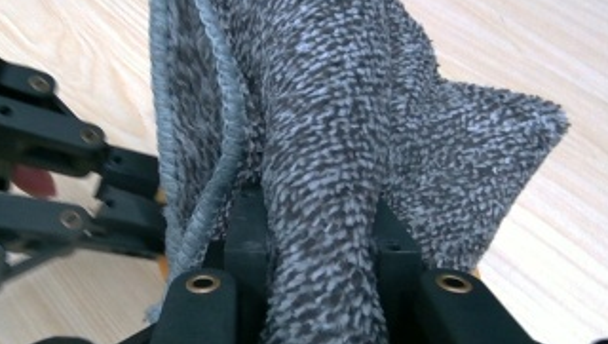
Of the point at (137, 251) and the point at (453, 280), the one farther from the camera is the point at (137, 251).
Along the camera's viewing axis, the point at (352, 282) is 3in out.
Measured from the camera, the farther of the point at (299, 257) and the point at (455, 59) is the point at (455, 59).
As for the point at (190, 69) and the point at (586, 236), the farther away is the point at (586, 236).
distance from the point at (453, 280) to the point at (137, 251) is roughly 5in
